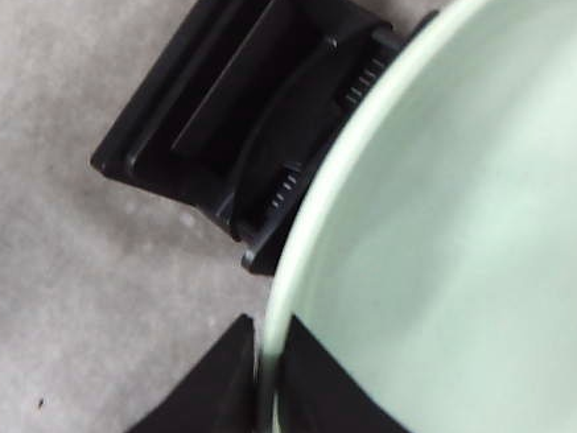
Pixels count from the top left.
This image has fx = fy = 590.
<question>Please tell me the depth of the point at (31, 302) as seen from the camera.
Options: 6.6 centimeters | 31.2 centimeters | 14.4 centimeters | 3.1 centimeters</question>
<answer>31.2 centimeters</answer>
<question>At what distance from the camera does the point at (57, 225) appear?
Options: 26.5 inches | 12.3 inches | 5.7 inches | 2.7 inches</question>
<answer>12.3 inches</answer>
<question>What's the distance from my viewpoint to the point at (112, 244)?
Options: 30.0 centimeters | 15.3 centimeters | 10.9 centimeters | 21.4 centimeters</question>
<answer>30.0 centimeters</answer>
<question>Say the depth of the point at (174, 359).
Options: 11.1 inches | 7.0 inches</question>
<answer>11.1 inches</answer>
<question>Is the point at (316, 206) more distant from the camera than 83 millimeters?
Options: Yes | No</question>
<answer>Yes</answer>
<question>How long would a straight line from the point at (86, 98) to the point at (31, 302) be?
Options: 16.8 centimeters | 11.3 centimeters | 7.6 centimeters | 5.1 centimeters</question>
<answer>11.3 centimeters</answer>
